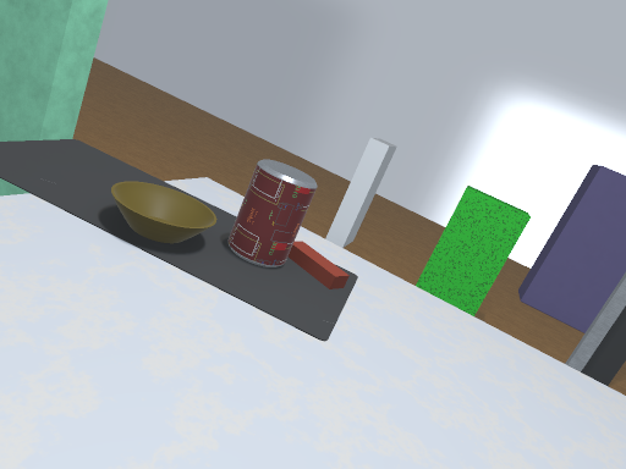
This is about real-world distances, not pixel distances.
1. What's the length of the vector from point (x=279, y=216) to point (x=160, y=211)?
approximately 14 centimetres
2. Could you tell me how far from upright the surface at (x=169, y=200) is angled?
approximately 39 degrees
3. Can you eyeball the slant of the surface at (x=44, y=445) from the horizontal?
approximately 0 degrees
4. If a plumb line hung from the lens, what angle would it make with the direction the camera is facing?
approximately 73 degrees
